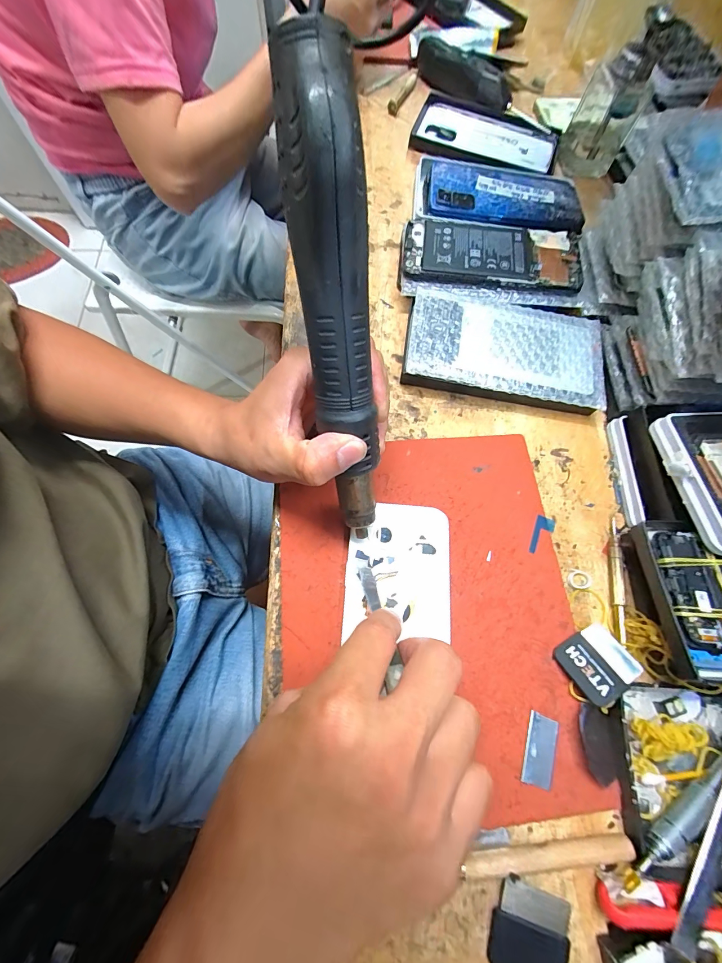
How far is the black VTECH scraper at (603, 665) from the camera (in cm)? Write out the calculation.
Endpoints: (569, 637), (622, 694)
True size ≈ 5.1 cm
Apparent size = √((622 − 569)² + (694 − 637)²) = 78 px
Focal length ≈ 360 px
Distance = focal length × true size ÷ apparent size = 360 × 5.1 ÷ 78 = 23.5 cm
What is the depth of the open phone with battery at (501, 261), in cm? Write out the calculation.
Endpoints: (399, 257), (579, 255)
True size ≈ 16.6 cm
Apparent size = √((579 − 399)² + (257 − 255)²) = 180 px
Distance = focal length × true size ÷ apparent size = 360 × 16.6 ÷ 180 = 33.2 cm
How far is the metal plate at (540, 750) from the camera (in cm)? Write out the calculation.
Endpoints: (545, 716), (535, 787)
True size ≈ 4.4 cm
Apparent size = √((545 − 535)² + (787 − 716)²) = 72 px
Distance = focal length × true size ÷ apparent size = 360 × 4.4 ÷ 72 = 22.0 cm
